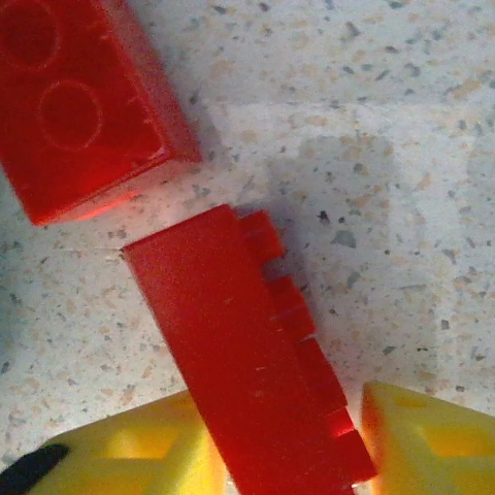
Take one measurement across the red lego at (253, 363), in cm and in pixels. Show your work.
Physical size ≈ 2.5 cm
Opposite edges: (189, 391), (313, 338)
Apparent size = √((313 − 189)² + (391 − 338)²) = 135 px
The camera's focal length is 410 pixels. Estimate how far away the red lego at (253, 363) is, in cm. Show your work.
Depth = focal length × physical size ÷ apparent size = 410 × 2.5 ÷ 135 = 7.6 cm
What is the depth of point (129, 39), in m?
0.077
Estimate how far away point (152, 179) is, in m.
0.085
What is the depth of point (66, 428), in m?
0.110
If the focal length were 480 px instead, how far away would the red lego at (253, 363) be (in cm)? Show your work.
Depth = focal length × physical size ÷ apparent size = 480 × 2.5 ÷ 135 = 8.9 cm
